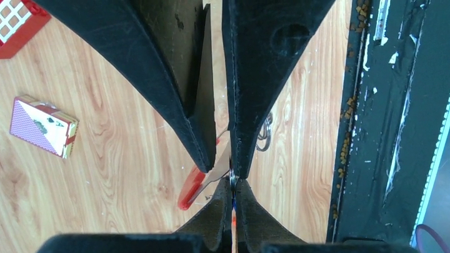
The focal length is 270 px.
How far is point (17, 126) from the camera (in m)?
0.413
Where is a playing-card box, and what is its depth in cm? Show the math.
Location: (44, 126)
Opposite edges: (33, 144), (52, 105)
Apparent span = sqrt((52 - 33)^2 + (144 - 105)^2) = 43 px
True span ≈ 7.0 cm
Depth = focal length * true span / apparent span = 270 * 7.0 / 43 = 44.0 cm
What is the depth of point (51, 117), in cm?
40.3
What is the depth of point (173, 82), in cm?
7.0
